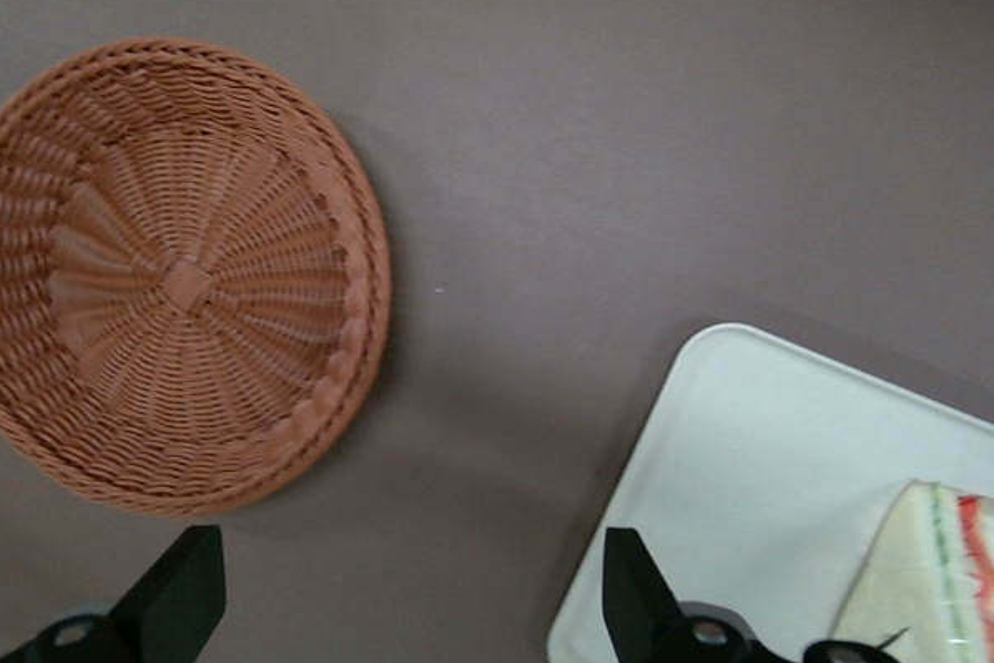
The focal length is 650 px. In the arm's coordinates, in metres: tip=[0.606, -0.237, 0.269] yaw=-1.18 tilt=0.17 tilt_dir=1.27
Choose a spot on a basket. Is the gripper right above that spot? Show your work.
Basket: at (163, 271)
Spot straight below the gripper: (500, 386)
Offset right in the picture ~ -0.226 m
Offset up in the picture ~ 0.078 m
Picture right, in the arm's axes = (cos(yaw), sin(yaw)) = (cos(-1.18), sin(-1.18)) = (0.381, -0.925)
Picture up, in the arm's axes = (-sin(yaw), cos(yaw)) = (0.925, 0.381)
Move = offset right * picture right + offset up * picture up = -0.226 * (0.381, -0.925) + 0.078 * (0.925, 0.381) = (-0.014, 0.239) m
Target = tip + move = (0.606, -0.237) + (-0.014, 0.239) = (0.592, 0.002) m
Length of the move = sqrt((-0.014)**2 + 0.239**2) = 0.239 m
Lined up (within 0.02 m)? 0.239 >= 0.02, so no
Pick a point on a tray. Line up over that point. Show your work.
Tray: at (763, 469)
Spot straight below the gripper: (500, 386)
Offset right in the picture ~ 0.167 m
Offset up in the picture ~ -0.052 m
Picture right, in the arm's axes = (cos(yaw), sin(yaw)) = (cos(-1.18), sin(-1.18)) = (0.381, -0.925)
Picture up, in the arm's axes = (-sin(yaw), cos(yaw)) = (0.925, 0.381)
Move = offset right * picture right + offset up * picture up = 0.167 * (0.381, -0.925) + (-0.052) * (0.925, 0.381) = (0.016, -0.174) m
Target = tip + move = (0.606, -0.237) + (0.016, -0.174) = (0.622, -0.411) m
Length of the move = sqrt(0.016**2 + (-0.174)**2) = 0.175 m
Already lined up (within 0.02 m)? 0.175 >= 0.02, so no
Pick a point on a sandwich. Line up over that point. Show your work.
Sandwich: at (926, 587)
Spot straight below the gripper: (500, 386)
Offset right in the picture ~ 0.248 m
Offset up in the picture ~ -0.111 m
Picture right, in the arm's axes = (cos(yaw), sin(yaw)) = (cos(-1.18), sin(-1.18)) = (0.381, -0.925)
Picture up, in the arm's axes = (-sin(yaw), cos(yaw)) = (0.925, 0.381)
Move = offset right * picture right + offset up * picture up = 0.248 * (0.381, -0.925) + (-0.111) * (0.925, 0.381) = (-0.008, -0.272) m
Target = tip + move = (0.606, -0.237) + (-0.008, -0.272) = (0.598, -0.509) m
Length of the move = sqrt((-0.008)**2 + (-0.272)**2) = 0.272 m
Already lined up (within 0.02 m)? 0.272 >= 0.02, so no
